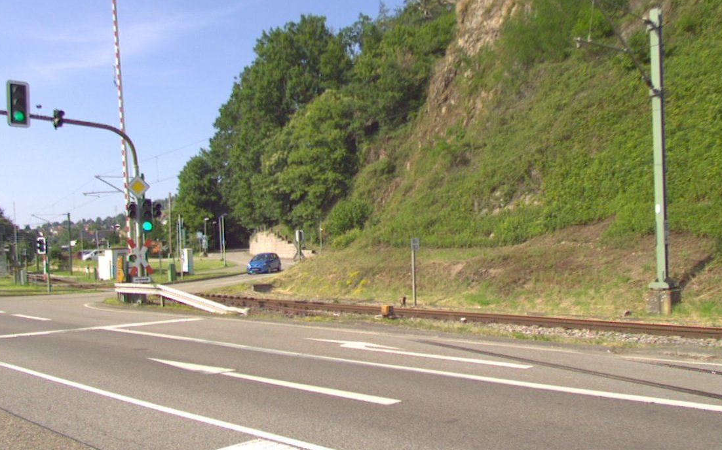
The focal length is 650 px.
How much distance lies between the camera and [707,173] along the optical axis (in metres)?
21.4

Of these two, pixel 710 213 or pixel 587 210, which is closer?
pixel 710 213

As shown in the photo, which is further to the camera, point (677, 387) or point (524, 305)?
point (524, 305)

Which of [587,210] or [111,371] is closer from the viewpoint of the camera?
[111,371]

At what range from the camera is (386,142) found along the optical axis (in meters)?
68.7

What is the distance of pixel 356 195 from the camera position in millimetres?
67900

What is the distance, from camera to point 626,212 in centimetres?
2282

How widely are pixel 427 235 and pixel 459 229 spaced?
1.75 m

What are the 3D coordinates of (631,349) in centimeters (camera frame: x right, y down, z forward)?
(509, 230, 1259)

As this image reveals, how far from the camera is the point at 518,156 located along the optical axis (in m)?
29.7

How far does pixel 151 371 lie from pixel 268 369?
1.85 m

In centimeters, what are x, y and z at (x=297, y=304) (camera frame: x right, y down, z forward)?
(-298, 365, 3042)

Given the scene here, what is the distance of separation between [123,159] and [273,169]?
4995cm

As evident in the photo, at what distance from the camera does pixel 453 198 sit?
105ft

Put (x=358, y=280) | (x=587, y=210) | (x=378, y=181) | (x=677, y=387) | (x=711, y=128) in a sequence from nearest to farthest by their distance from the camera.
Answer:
(x=677, y=387)
(x=711, y=128)
(x=587, y=210)
(x=358, y=280)
(x=378, y=181)

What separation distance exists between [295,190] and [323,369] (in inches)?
2382

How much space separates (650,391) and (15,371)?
9.35 metres

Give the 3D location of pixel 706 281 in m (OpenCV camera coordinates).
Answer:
(9.02, 1.46, 17.65)

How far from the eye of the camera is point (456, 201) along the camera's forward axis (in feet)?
103

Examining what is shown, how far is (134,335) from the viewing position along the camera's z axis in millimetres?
15792

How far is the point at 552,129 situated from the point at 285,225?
1975 inches

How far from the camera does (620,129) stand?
26.8 m

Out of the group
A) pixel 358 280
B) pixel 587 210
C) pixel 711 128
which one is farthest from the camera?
pixel 358 280
